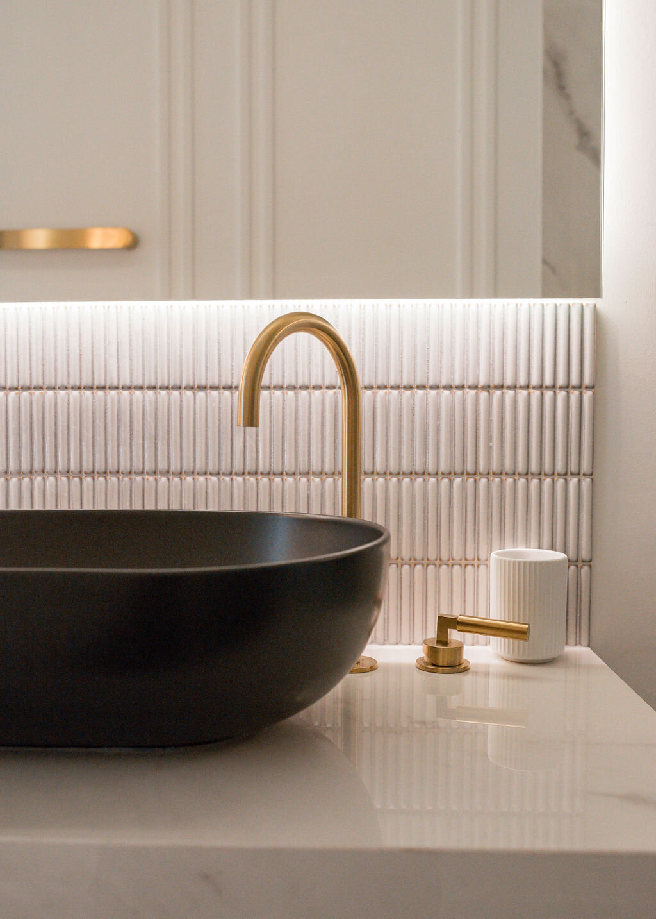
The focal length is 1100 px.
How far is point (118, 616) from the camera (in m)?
0.734
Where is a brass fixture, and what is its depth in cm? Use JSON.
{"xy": [347, 406], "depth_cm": 97.7}
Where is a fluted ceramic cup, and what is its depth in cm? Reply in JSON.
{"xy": [530, 601], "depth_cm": 98.3}
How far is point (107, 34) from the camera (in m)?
1.039
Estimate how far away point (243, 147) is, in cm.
104.0
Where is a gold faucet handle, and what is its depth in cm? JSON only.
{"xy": [454, 649], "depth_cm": 97.9}
